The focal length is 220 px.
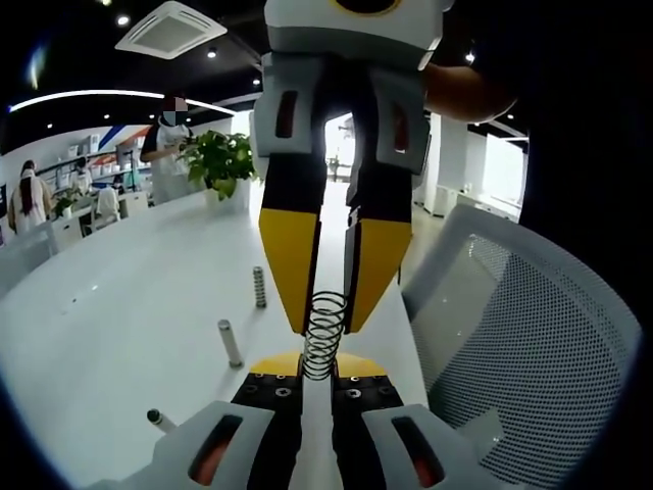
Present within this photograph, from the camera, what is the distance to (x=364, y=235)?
77mm

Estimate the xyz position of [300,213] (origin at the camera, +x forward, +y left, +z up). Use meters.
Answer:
(0.075, 0.008, 0.013)

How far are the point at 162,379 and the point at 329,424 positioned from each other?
167 mm

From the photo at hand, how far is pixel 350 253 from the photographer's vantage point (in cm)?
8.6

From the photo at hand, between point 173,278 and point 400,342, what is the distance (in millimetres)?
374

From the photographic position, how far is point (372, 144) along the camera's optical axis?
0.258 feet

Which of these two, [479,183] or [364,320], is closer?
[364,320]

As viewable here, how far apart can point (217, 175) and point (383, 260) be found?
75.8 centimetres

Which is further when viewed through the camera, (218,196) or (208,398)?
(218,196)

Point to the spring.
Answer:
(324,331)

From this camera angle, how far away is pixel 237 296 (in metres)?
0.293

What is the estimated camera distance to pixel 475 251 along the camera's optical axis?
0.753 ft

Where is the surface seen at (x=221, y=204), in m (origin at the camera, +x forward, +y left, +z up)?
(0.716, 0.367, 0.174)

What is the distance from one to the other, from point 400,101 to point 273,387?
13.5 centimetres

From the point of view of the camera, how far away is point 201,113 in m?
4.242

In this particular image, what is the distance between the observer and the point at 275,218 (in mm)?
74

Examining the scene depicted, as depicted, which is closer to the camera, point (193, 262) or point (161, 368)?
point (161, 368)

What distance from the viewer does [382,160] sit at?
0.078 m
